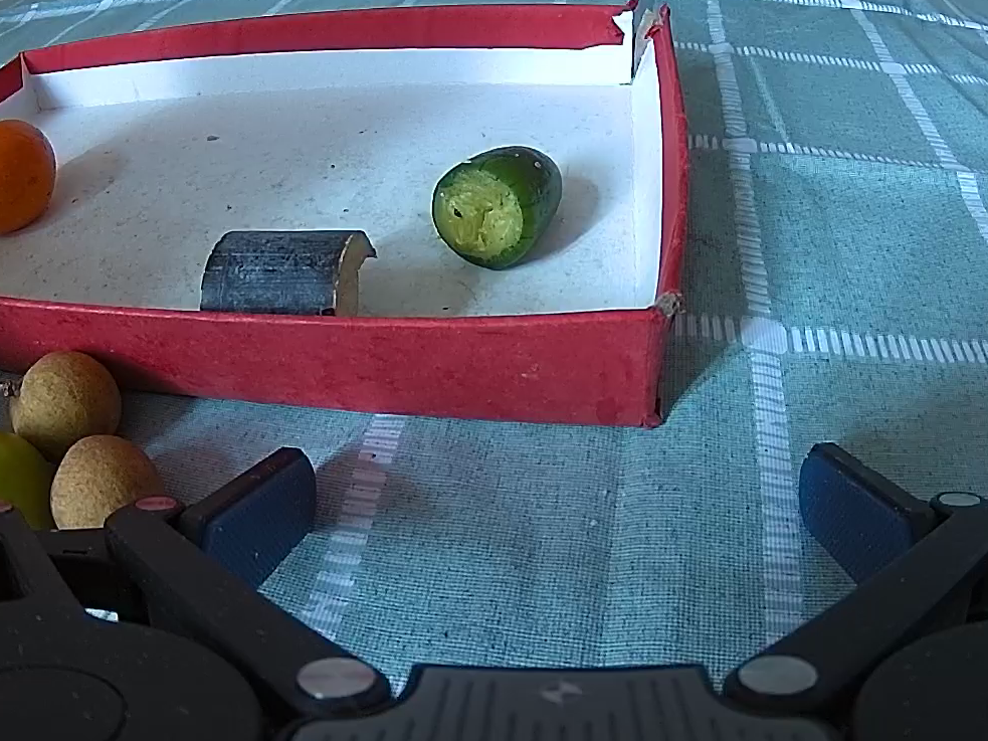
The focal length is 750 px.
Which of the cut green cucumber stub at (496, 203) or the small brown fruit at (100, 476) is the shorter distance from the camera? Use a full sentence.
Measured from the camera, the closer of the cut green cucumber stub at (496, 203) and the small brown fruit at (100, 476) is the small brown fruit.
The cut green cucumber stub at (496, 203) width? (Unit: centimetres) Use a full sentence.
Measured across, the cut green cucumber stub at (496, 203) comes to 3.1cm.
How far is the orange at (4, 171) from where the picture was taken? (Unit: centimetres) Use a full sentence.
From where the picture was taken, the orange at (4, 171) is about 21.3cm away.
